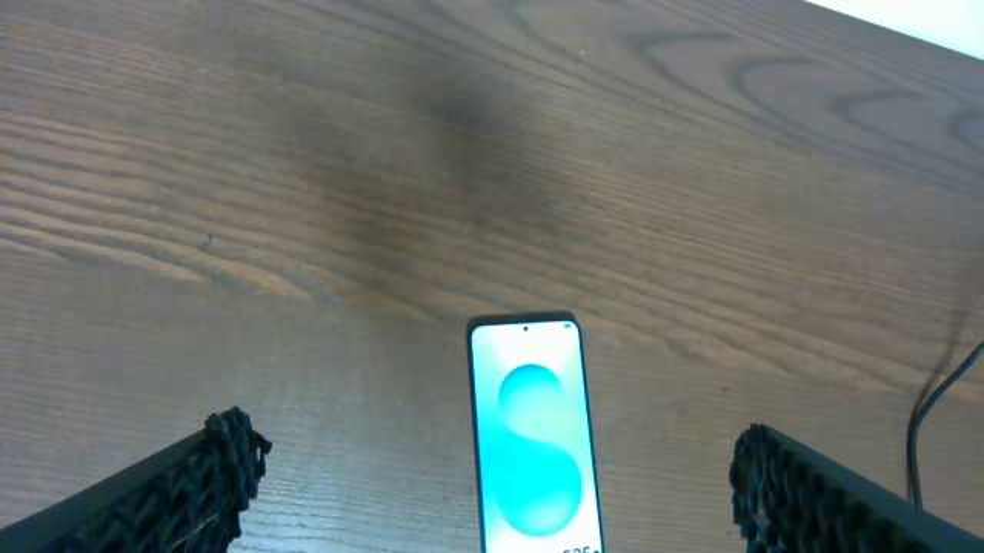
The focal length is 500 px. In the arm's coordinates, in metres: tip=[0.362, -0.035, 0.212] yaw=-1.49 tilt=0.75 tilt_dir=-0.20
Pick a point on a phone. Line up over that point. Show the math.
Phone: pixel (531, 412)
Spot straight below the gripper: (403, 420)
Error right in the image ≈ 0.078 m
Error up in the image ≈ 0.006 m
Image right, in the arm's axes = (cos(yaw), sin(yaw)) = (cos(-1.49), sin(-1.49)) = (0.081, -0.997)
Image up, in the arm's axes = (-sin(yaw), cos(yaw)) = (0.997, 0.081)
Move = error right · image right + error up · image up = 0.078 · (0.081, -0.997) + 0.006 · (0.997, 0.081) = (0.012, -0.077) m
Target = tip + move = (0.362, -0.035) + (0.012, -0.077) = (0.374, -0.112) m
Distance to move = √(0.012² + (-0.077)²) = 0.078 m
Lined up already (within 0.02 m)? 0.078 ≥ 0.02, so no
